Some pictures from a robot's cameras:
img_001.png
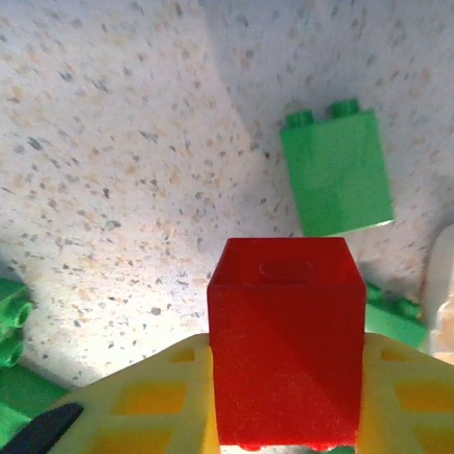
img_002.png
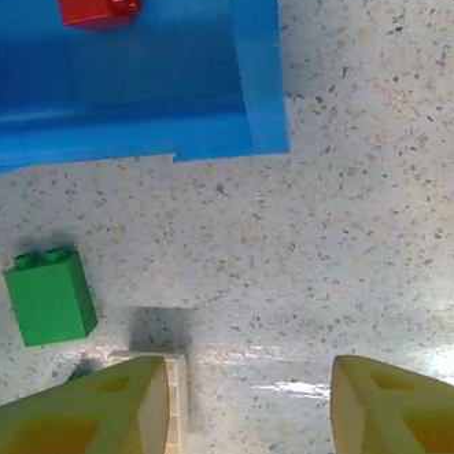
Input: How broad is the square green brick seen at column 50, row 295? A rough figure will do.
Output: around 4 centimeters
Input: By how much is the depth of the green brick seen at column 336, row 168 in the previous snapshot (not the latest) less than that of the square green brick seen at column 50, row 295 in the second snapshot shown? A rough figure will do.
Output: 11 centimeters
